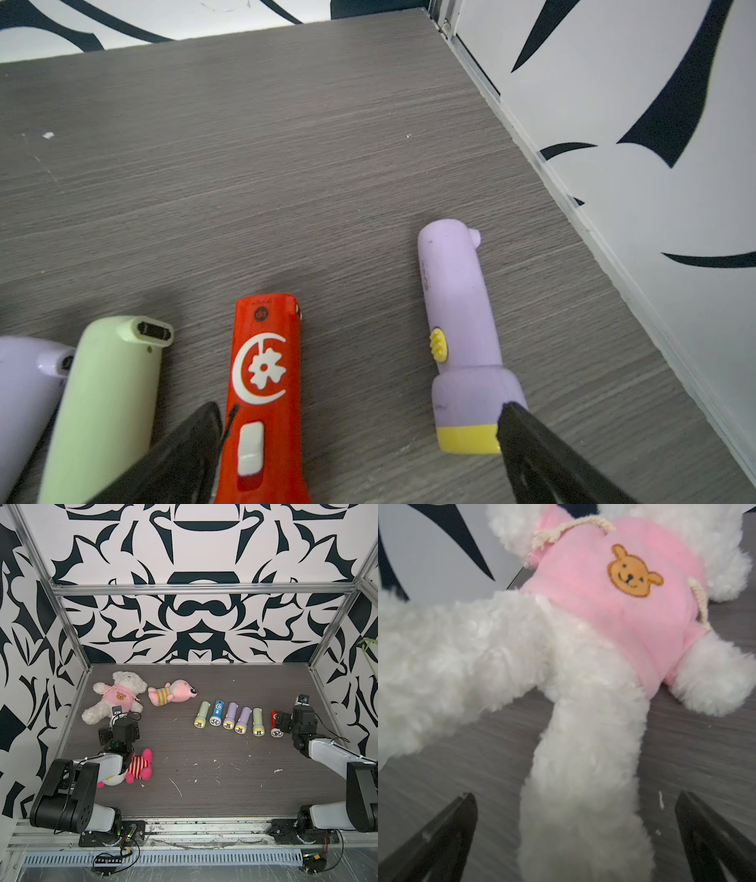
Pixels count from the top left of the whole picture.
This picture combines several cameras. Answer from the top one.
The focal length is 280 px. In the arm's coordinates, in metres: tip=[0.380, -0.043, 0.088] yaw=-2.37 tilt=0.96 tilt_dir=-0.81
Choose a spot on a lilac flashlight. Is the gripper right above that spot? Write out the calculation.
Lilac flashlight: pixel (464, 331)
Going straight down, the gripper lands at: (366, 416)
Offset right in the picture ≈ 0.051 m
Offset up in the picture ≈ 0.038 m
Picture right, in the arm's axes = (cos(yaw), sin(yaw)) = (cos(-2.37), sin(-2.37)) = (-0.717, -0.697)
Picture up, in the arm's axes = (-sin(yaw), cos(yaw)) = (0.697, -0.717)
Move = offset right * picture right + offset up * picture up = 0.051 * (-0.717, -0.697) + 0.038 * (0.697, -0.717) = (-0.010, -0.063) m
Target = tip + move = (0.380, -0.043) + (-0.010, -0.063) = (0.370, -0.106) m
Distance to move = sqrt((-0.010)^2 + (-0.063)^2) = 0.064 m
Lined up (within 0.02 m)? 0.064 >= 0.02, so no
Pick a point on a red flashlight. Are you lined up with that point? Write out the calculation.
Red flashlight: pixel (265, 384)
Going straight down, the gripper lands at: (366, 416)
Offset right in the picture ≈ -0.050 m
Offset up in the picture ≈ 0.012 m
Picture right, in the arm's axes = (cos(yaw), sin(yaw)) = (cos(-2.37), sin(-2.37)) = (-0.717, -0.697)
Picture up, in the arm's axes = (-sin(yaw), cos(yaw)) = (0.697, -0.717)
Move = offset right * picture right + offset up * picture up = -0.050 * (-0.717, -0.697) + 0.012 * (0.697, -0.717) = (0.044, 0.026) m
Target = tip + move = (0.380, -0.043) + (0.044, 0.026) = (0.424, -0.017) m
Distance to move = sqrt(0.044^2 + 0.026^2) = 0.051 m
Lined up (within 0.02 m)? 0.051 >= 0.02, so no
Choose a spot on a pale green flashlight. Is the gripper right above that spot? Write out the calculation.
Pale green flashlight: pixel (109, 393)
Going straight down, the gripper lands at: (366, 416)
Offset right in the picture ≈ -0.125 m
Offset up in the picture ≈ 0.008 m
Picture right, in the arm's axes = (cos(yaw), sin(yaw)) = (cos(-2.37), sin(-2.37)) = (-0.717, -0.697)
Picture up, in the arm's axes = (-sin(yaw), cos(yaw)) = (0.697, -0.717)
Move = offset right * picture right + offset up * picture up = -0.125 * (-0.717, -0.697) + 0.008 * (0.697, -0.717) = (0.095, 0.081) m
Target = tip + move = (0.380, -0.043) + (0.095, 0.081) = (0.475, 0.038) m
Distance to move = sqrt(0.095^2 + 0.081^2) = 0.125 m
Lined up (within 0.02 m)? 0.125 >= 0.02, so no
